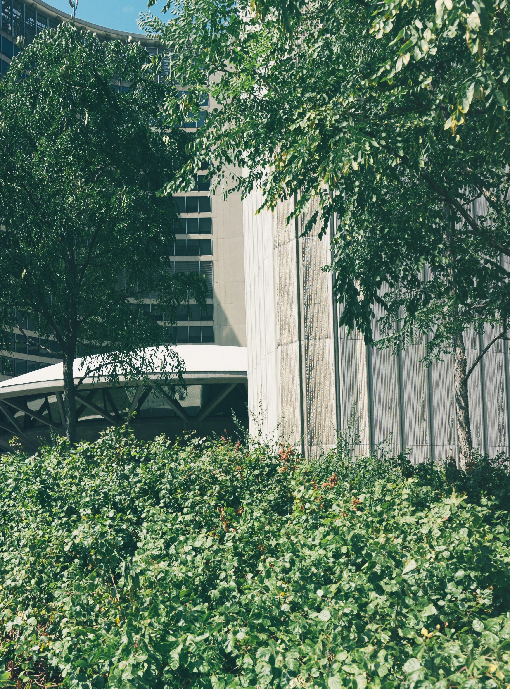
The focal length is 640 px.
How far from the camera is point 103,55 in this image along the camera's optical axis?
14.0m

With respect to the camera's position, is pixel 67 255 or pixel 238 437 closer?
pixel 67 255

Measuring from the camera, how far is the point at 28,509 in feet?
18.9

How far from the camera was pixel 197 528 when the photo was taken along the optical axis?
5.45 metres

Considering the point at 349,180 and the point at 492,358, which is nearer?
the point at 349,180

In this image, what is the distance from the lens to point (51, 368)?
26051 mm

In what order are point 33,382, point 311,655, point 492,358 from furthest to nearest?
point 33,382 > point 492,358 > point 311,655

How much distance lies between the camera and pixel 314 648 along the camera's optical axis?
305cm

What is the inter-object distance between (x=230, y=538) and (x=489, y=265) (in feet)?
28.3

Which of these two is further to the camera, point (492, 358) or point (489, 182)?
point (492, 358)

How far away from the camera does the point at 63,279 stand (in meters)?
13.2

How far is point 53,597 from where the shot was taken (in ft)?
14.2

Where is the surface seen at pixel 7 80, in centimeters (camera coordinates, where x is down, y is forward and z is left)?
(-581, 1405, 549)

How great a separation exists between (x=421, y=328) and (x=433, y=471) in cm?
294

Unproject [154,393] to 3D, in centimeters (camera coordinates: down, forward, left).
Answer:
(176, 2234, 359)

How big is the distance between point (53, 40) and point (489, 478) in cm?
1230

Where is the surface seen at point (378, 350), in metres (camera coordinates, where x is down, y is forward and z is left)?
(0.16, 13.37, -2.48)

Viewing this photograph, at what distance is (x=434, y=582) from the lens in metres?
4.05

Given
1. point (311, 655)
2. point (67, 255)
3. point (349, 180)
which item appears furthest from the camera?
point (67, 255)

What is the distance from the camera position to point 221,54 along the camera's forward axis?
8317 millimetres

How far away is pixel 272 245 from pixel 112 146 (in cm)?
411

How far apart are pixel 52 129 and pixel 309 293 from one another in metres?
6.39

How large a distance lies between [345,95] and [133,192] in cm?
724
